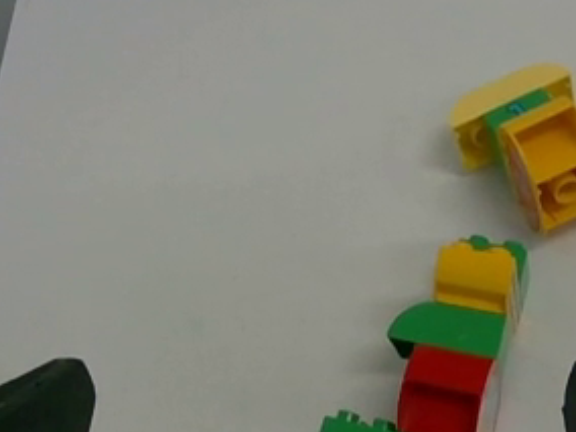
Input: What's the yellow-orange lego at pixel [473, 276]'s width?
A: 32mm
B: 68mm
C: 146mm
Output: A
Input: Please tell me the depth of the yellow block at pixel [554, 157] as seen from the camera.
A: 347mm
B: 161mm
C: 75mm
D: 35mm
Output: A
